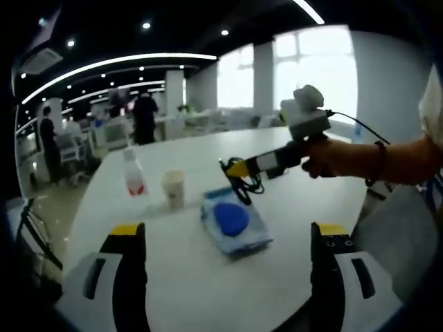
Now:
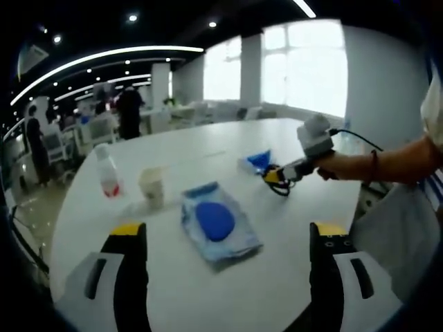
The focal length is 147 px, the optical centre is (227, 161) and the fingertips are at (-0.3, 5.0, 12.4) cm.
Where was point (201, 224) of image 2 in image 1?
[218, 221]
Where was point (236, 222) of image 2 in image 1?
[249, 220]
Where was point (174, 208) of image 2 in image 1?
[194, 207]
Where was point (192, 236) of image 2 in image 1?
[210, 232]
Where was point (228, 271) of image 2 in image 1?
[241, 262]
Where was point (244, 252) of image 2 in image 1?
[255, 246]
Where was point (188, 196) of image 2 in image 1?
[207, 197]
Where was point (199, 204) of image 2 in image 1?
[217, 204]
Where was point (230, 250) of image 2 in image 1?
[243, 243]
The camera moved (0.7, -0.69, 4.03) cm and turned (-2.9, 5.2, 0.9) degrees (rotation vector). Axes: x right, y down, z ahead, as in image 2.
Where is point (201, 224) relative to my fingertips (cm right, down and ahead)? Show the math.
In image 1: (218, 221)
Lens distortion: small
With the camera's turn undone = (218, 221) rotated by (2.9, -5.2, -0.9) degrees = (206, 213)
Disparity in y = 213 − 224 = -11 px
Pixels from centre = 213 − 161 = 52 px
Depth = (focal length × move down − pixels from centre × move ahead) ÷ disparity = (147 × (-0.69) − 52 × 4.03) ÷ (-11) = (-101.43 − 209.56) ÷ (-11) = -310.99 ÷ (-11) = 28.3 cm
Right of the camera ≈ -5.4 cm
Down from the camera ≈ 13.0 cm
From the fingertips = (right, down, depth) − fingertips = (-5.4, 13.0, 28.3) − (-0.3, 5.0, 12.4) = (-5.1, 8.0, 15.9) cm
Is that point where the fingertips would close? no
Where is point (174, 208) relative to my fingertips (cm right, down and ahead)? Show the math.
In image 1: (194, 207)
Lens distortion: small
With the camera's turn undone = (194, 207) rotated by (2.9, -5.2, -0.9) degrees = (181, 201)
Disparity in x = 181 − 174 = 7 px, too small to triangulate
Depth ≈ 32.6 cm
Right of the camera ≈ -12.6 cm
Down from the camera ≈ 11.2 cm
From the fingertips = (right, down, depth) − fingertips = (-12.6, 11.2, 32.6) − (-0.3, 5.0, 12.4) = (-12.3, 6.2, 20.2) cm
Is that point where the fingertips would close? no
